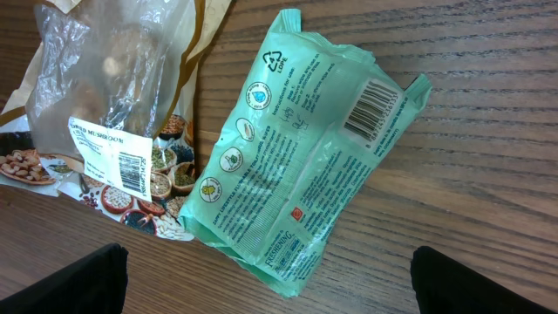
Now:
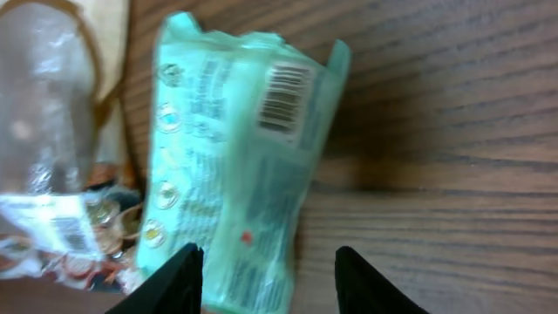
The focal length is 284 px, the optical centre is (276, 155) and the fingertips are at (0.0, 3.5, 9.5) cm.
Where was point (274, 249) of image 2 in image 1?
[322, 229]
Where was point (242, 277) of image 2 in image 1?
[283, 246]
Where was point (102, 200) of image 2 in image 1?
[167, 148]
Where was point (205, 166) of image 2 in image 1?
[280, 145]
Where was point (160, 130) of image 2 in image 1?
[248, 103]
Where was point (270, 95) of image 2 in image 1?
[360, 104]
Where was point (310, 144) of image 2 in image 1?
[381, 152]
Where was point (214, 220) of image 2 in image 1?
[269, 192]
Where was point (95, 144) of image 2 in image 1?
[176, 98]
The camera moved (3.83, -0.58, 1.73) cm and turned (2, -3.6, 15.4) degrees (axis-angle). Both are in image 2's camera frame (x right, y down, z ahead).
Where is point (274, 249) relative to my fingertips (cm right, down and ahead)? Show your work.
Match in image 1: (322, 229)
Lens distortion: small
Corrected for the turn = (322, 229) rotated by (-2, 3.6, -15.4) degrees = (361, 223)
Disparity in x = 361 − 274 = 87 px
Pixels from centre = 361 − 276 = 85 px
Depth = (focal length × move right − pixels from centre × move ahead) / disparity = (284 × 3.83 − 85 × 1.73) / 87 = (1087.72 − 147.05) / 87 = 940.67 / 87 = 10.8 cm
Right of the camera = (x − centre x) × depth / focal length = (274 − 276) × 10.8 / 284 = -0.1 cm
Down from the camera = (y − centre y) × depth / focal length = (249 − 155) × 10.8 / 284 = 3.6 cm
Offset = (right, down, depth) − fingertips = (-0.1, 3.6, 10.8) − (0.0, 3.5, 9.5) = (-0.1, 0.1, 1.3) cm
Between the fingers? maybe
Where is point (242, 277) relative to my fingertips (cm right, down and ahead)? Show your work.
Match in image 1: (283, 246)
Lens distortion: small
Corrected for the turn = (283, 246) rotated by (-2, 3.6, -15.4) degrees = (327, 250)
Disparity in x = 327 − 242 = 85 px
Pixels from centre = 327 − 276 = 51 px
Depth = (focal length × move right − pixels from centre × move ahead) / disparity = (284 × 3.83 − 51 × 1.73) / 85 = (1087.72 − 88.23) / 85 = 999.49 / 85 = 11.8 cm
Right of the camera = (x − centre x) × depth / focal length = (242 − 276) × 11.8 / 284 = -1.4 cm
Down from the camera = (y − centre y) × depth / focal length = (277 − 155) × 11.8 / 284 = 5.1 cm
Offset = (right, down, depth) − fingertips = (-1.4, 5.1, 11.8) − (0.0, 3.5, 9.5) = (-1.4, 1.6, 2.3) cm
Between the fingers? no
